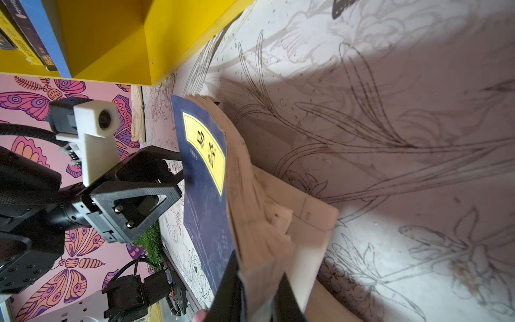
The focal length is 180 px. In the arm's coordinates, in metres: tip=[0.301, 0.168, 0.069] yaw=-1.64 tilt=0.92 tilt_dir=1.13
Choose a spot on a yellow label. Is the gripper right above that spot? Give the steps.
Yellow label: at (199, 136)
Spot straight below the gripper: (314, 220)
Error right in the picture ≈ -0.084 m
Error up in the picture ≈ 0.054 m
Picture right, in the arm's axes = (cos(yaw), sin(yaw)) = (cos(-1.64), sin(-1.64)) = (-0.069, -0.998)
Picture up, in the arm's axes = (-sin(yaw), cos(yaw)) = (0.998, -0.069)
Move = error right × picture right + error up × picture up = -0.084 × (-0.069, -0.998) + 0.054 × (0.998, -0.069) = (0.060, 0.080) m
Target = tip + move = (0.301, 0.168) + (0.060, 0.080) = (0.361, 0.248) m
Length of the move = √(0.060² + 0.080²) = 0.100 m
Lined up (within 0.02 m)? 0.100 ≥ 0.02, so no
